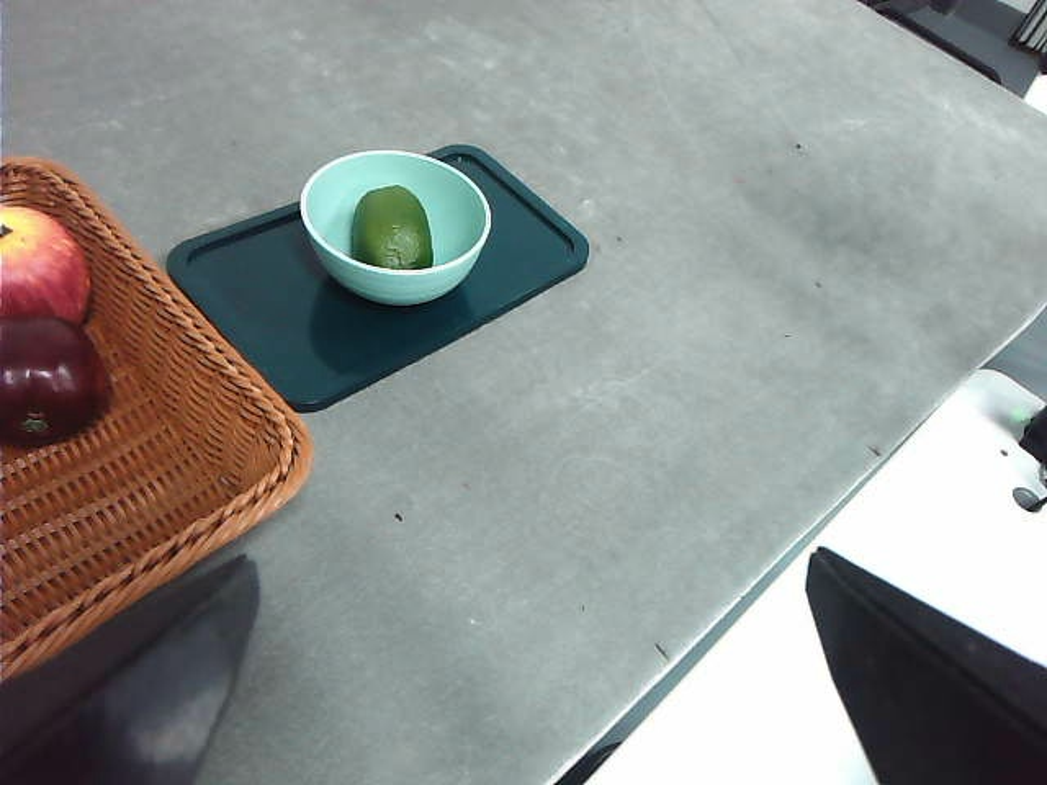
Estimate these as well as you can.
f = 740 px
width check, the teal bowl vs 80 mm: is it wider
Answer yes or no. Yes
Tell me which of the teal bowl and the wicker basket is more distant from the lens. The teal bowl
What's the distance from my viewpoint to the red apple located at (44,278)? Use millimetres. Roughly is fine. 389 mm
